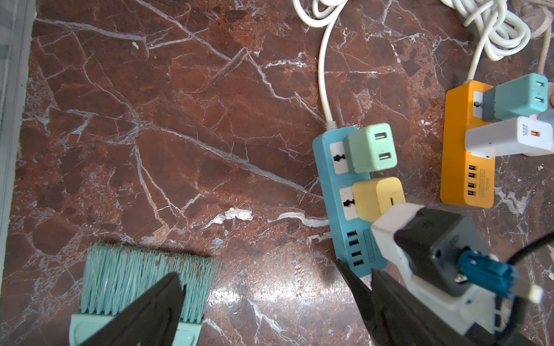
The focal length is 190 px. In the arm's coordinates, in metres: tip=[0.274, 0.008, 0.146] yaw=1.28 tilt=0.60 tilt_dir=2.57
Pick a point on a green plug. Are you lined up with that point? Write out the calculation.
Green plug: at (370, 149)
Spot straight below the gripper: (254, 231)
Gap right in the image ≈ 0.101 m
Gap up in the image ≈ 0.079 m
Image right, in the arm's axes = (cos(yaw), sin(yaw)) = (cos(1.28), sin(1.28)) = (0.287, 0.958)
Image up, in the arm's axes = (-sin(yaw), cos(yaw)) = (-0.958, 0.287)
Move = gap right × image right + gap up × image up = 0.101 × (0.287, 0.958) + 0.079 × (-0.958, 0.287) = (-0.047, 0.119) m
Target = tip + move = (0.274, 0.008) + (-0.047, 0.119) = (0.227, 0.127) m
Length of the move = √((-0.047)² + 0.119²) = 0.128 m
Lined up (within 0.02 m)? 0.128 ≥ 0.02, so no
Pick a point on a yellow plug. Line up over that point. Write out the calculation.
Yellow plug: at (378, 193)
Spot straight below the gripper: (254, 231)
Gap right in the image ≈ 0.108 m
Gap up in the image ≈ 0.040 m
Image right, in the arm's axes = (cos(yaw), sin(yaw)) = (cos(1.28), sin(1.28)) = (0.287, 0.958)
Image up, in the arm's axes = (-sin(yaw), cos(yaw)) = (-0.958, 0.287)
Move = gap right × image right + gap up × image up = 0.108 × (0.287, 0.958) + 0.040 × (-0.958, 0.287) = (-0.007, 0.115) m
Target = tip + move = (0.274, 0.008) + (-0.007, 0.115) = (0.267, 0.123) m
Length of the move = √((-0.007)² + 0.115²) = 0.115 m
Lined up already (within 0.02 m)? 0.115 ≥ 0.02, so no
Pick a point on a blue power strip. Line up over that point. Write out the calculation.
Blue power strip: at (356, 250)
Spot straight below the gripper: (254, 231)
Gap right in the image ≈ 0.112 m
Gap up in the image ≈ -0.019 m
Image right, in the arm's axes = (cos(yaw), sin(yaw)) = (cos(1.28), sin(1.28)) = (0.287, 0.958)
Image up, in the arm's axes = (-sin(yaw), cos(yaw)) = (-0.958, 0.287)
Move = gap right × image right + gap up × image up = 0.112 × (0.287, 0.958) + (-0.019) × (-0.958, 0.287) = (0.050, 0.102) m
Target = tip + move = (0.274, 0.008) + (0.050, 0.102) = (0.324, 0.110) m
Length of the move = √(0.050² + 0.102²) = 0.114 m
Lined up already (within 0.02 m)? 0.114 ≥ 0.02, so no
